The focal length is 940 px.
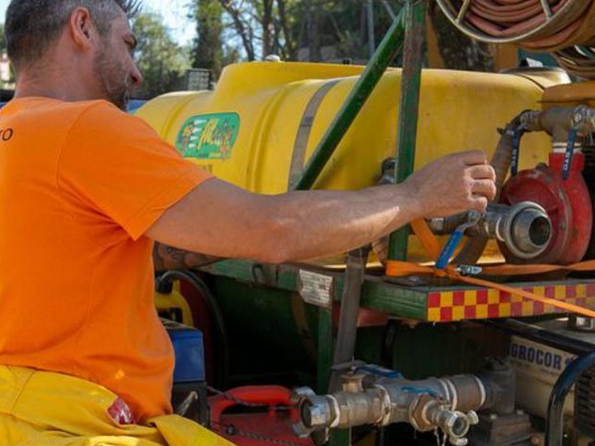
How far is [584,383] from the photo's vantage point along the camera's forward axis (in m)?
2.57

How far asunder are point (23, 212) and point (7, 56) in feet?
1.76

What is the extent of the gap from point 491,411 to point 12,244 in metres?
1.39

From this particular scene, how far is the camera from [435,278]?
2.64 m

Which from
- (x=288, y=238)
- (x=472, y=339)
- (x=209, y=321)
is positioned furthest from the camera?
(x=209, y=321)

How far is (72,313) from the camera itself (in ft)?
6.75

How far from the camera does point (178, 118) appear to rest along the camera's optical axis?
4.17 metres

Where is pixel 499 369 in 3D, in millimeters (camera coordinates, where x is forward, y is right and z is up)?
(2640, 567, -413)

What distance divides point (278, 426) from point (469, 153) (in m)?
1.13

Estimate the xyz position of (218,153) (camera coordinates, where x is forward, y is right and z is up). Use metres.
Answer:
(3.66, -0.31, 0.27)

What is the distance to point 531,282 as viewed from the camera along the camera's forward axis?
2768 mm

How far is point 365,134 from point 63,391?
136 centimetres

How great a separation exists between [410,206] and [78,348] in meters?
0.80

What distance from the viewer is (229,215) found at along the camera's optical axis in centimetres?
193

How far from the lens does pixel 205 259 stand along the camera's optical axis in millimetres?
2895

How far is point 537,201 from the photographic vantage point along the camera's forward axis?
8.96 ft

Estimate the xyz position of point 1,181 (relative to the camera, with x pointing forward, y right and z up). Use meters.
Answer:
(2.06, -0.65, 0.09)

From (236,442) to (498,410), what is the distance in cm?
77

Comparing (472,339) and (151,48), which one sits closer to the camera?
(472,339)

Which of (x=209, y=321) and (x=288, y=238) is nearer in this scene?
(x=288, y=238)

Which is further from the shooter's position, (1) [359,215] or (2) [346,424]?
(2) [346,424]

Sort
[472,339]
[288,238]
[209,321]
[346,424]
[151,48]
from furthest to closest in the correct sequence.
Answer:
[151,48]
[209,321]
[472,339]
[346,424]
[288,238]

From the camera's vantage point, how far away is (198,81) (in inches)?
189
